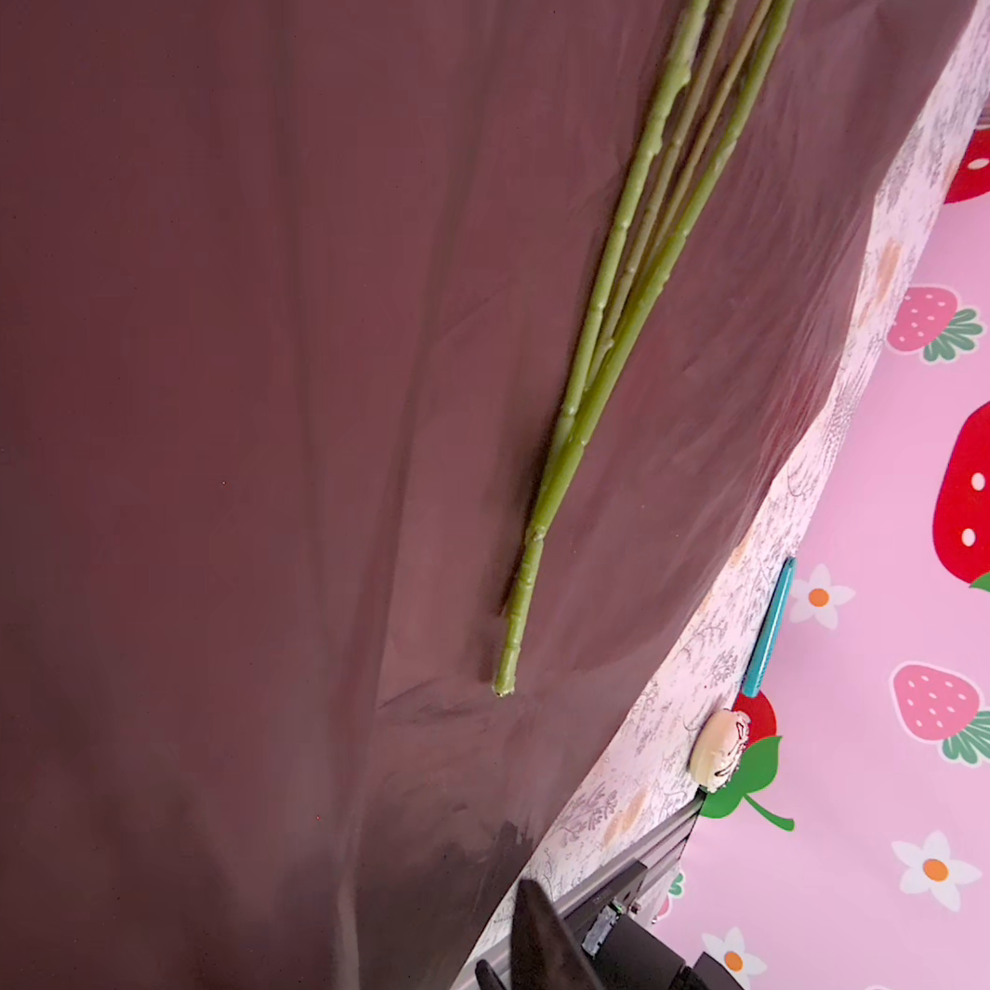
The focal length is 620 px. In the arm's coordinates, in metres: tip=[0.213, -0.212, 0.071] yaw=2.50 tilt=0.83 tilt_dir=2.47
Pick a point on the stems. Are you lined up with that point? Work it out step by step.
Stems: pixel (653, 290)
Spot straight below the gripper: (199, 714)
Offset right in the picture ≈ 0.163 m
Offset up in the picture ≈ 0.066 m
Picture right, in the arm's axes = (cos(yaw), sin(yaw)) = (cos(2.50), sin(2.50)) = (-0.801, 0.598)
Picture up, in the arm's axes = (-sin(yaw), cos(yaw)) = (-0.598, -0.801)
Move = offset right * picture right + offset up * picture up = 0.163 * (-0.801, 0.598) + 0.066 * (-0.598, -0.801) = (-0.170, 0.045) m
Target = tip + move = (0.213, -0.212) + (-0.170, 0.045) = (0.043, -0.167) m
Length of the move = sqrt((-0.170)^2 + 0.045^2) = 0.176 m
Lined up (within 0.02 m)? 0.176 >= 0.02, so no
